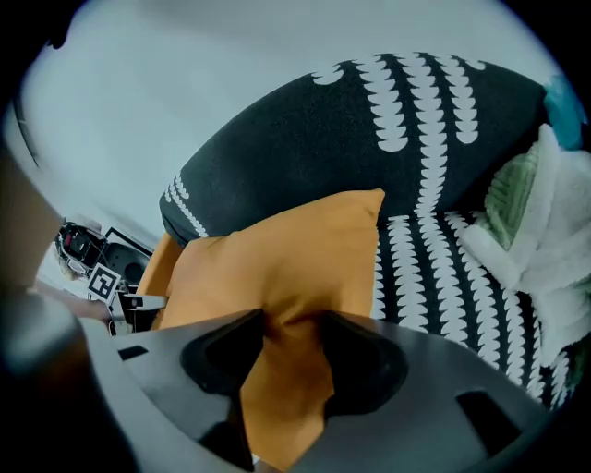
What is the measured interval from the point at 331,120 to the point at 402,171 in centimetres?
13.4

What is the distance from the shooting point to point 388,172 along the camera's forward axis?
0.185 metres

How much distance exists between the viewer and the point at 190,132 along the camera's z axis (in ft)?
0.807

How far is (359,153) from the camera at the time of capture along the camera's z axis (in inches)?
7.20

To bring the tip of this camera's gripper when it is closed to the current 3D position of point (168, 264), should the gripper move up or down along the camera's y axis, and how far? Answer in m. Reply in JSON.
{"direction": "down", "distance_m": 0.061}

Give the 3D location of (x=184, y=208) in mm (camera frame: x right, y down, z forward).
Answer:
(-377, -101, 392)

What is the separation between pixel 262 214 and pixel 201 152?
0.207m

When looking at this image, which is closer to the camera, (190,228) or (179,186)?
(179,186)

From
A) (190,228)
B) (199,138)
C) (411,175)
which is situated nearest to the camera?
(411,175)

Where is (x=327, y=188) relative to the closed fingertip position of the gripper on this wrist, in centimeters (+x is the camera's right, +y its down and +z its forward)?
(6.3, -14.1, 13.1)

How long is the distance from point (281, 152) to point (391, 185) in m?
0.193

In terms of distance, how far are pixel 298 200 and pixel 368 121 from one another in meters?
0.178

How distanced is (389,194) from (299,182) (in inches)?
6.29

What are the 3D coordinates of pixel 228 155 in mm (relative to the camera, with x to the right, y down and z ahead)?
(-137, -168, 243)

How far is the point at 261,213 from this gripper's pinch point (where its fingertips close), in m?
0.249

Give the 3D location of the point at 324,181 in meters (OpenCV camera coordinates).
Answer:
(0.050, -0.099, 0.230)

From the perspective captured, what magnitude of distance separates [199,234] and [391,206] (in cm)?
57.2

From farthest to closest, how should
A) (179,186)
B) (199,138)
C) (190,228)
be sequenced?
1. (190,228)
2. (179,186)
3. (199,138)

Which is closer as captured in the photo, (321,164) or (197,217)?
(321,164)

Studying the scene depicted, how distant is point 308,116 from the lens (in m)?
0.169

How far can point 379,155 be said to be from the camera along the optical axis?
6.89 inches

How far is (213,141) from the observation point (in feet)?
0.766

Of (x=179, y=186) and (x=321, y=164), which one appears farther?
(x=179, y=186)

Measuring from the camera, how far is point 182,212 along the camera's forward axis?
1.342 ft

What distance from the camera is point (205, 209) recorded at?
14.15 inches

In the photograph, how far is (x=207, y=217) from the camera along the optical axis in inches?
14.96

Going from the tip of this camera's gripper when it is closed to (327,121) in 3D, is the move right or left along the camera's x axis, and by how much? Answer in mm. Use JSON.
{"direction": "right", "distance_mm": 53}
